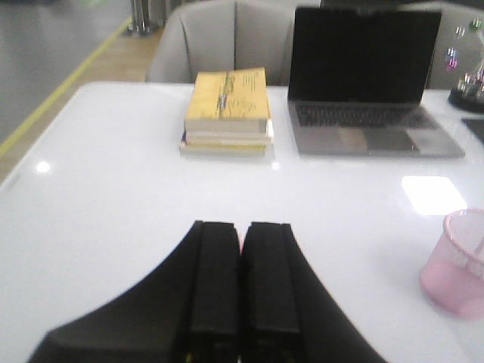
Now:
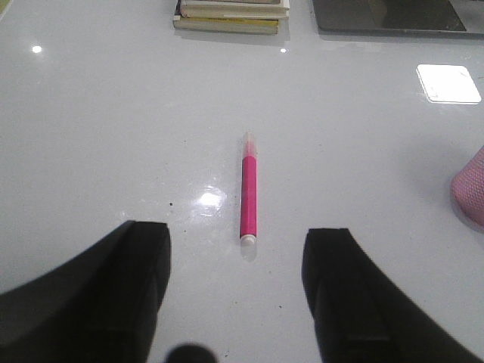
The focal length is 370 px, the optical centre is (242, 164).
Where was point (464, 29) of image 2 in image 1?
[418, 150]
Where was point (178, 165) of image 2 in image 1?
hidden
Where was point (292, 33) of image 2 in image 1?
[277, 156]
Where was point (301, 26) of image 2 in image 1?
[284, 150]
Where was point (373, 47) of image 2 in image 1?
[345, 165]
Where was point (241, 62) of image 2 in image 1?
[235, 178]
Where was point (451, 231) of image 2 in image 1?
[425, 320]
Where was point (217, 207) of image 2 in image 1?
hidden
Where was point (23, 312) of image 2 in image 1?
on the gripper
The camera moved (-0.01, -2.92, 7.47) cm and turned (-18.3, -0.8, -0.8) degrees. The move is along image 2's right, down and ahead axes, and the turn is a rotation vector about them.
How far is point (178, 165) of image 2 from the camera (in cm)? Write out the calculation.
Match in image 1: hidden, so can't triangulate
Depth ≈ 40.8 cm
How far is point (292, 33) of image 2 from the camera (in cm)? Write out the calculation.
Match in image 1: (277, 156)
Lens distortion: small
Without the rotation = (277, 156) rotated by (18.3, 0.8, 0.8) degrees = (286, 33)
Disparity in x = 286 − 292 = -6 px, too small to triangulate
Depth ≈ 55.7 cm
